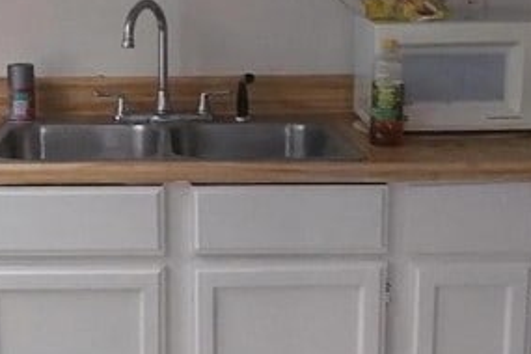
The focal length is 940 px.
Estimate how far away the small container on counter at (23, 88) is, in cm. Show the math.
Endpoints: (21, 62), (21, 122)
Actual span ≈ 15.2 cm
Span in pixels = 122 - 62 = 60 px
Depth = focal length · actual span / span in pixels = 940 · 15.2 / 60 = 238.1 cm
